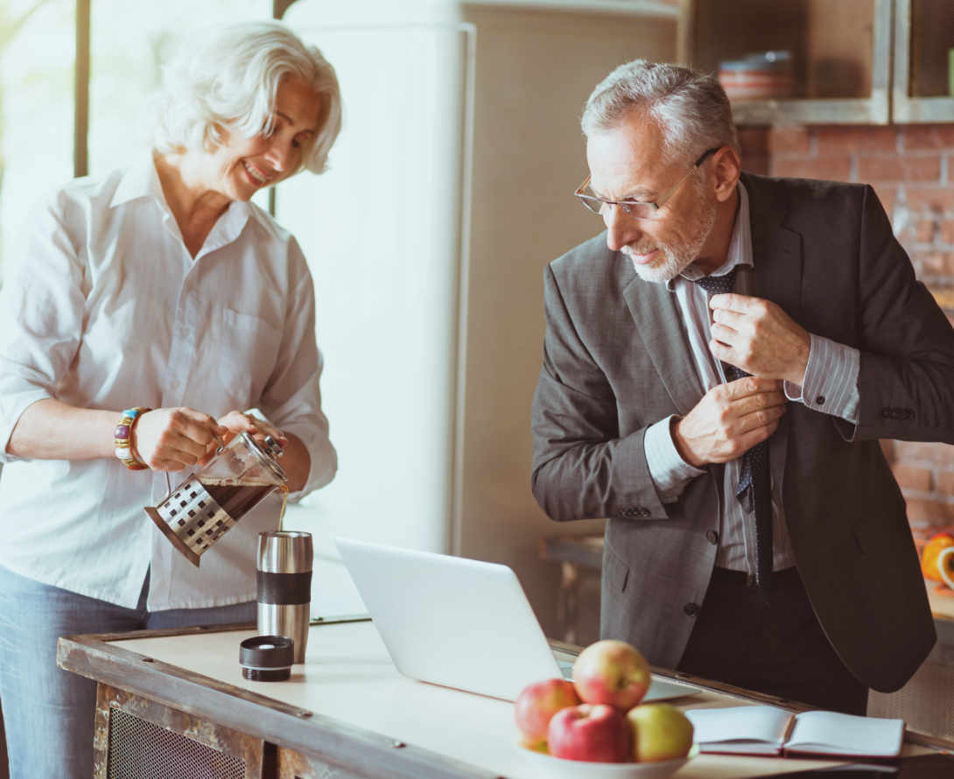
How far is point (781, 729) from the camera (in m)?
2.60
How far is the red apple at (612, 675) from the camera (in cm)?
250.9
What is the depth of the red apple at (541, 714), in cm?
249.1
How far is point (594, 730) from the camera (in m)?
2.43
